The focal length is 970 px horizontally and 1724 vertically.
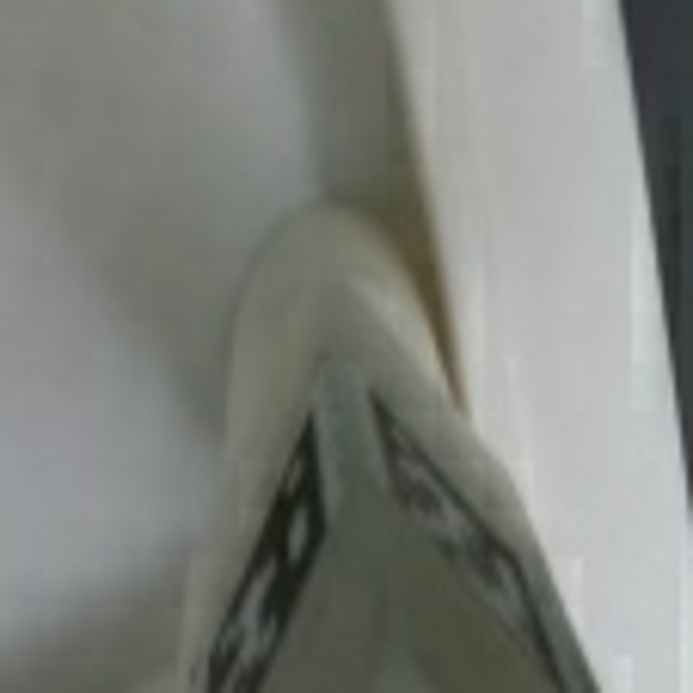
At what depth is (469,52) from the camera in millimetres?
126

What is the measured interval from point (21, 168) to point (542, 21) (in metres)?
0.081

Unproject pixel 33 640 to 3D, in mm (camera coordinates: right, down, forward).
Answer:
(-54, 29, 165)

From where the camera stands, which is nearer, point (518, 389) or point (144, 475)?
point (518, 389)

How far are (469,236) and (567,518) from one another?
2.8 centimetres

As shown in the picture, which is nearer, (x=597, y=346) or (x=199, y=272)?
(x=597, y=346)

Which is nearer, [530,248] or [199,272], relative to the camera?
[530,248]

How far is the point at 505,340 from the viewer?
13.3cm

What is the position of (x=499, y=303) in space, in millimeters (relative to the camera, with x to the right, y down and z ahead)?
(21, -3, 132)

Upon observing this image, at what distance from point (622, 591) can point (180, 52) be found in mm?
80

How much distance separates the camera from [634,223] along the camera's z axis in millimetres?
131

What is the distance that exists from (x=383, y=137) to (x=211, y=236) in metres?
0.029

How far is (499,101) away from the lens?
0.127 metres

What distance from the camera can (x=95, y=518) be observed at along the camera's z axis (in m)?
0.162

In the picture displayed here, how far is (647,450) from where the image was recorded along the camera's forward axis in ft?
0.450

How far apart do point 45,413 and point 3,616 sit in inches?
0.90

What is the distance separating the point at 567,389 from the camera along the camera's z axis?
0.442 feet

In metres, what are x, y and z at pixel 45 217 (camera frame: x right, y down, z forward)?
(-0.048, -0.012, 0.153)

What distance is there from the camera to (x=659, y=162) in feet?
0.525

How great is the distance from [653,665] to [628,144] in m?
0.044

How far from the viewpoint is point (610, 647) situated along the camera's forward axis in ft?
0.466
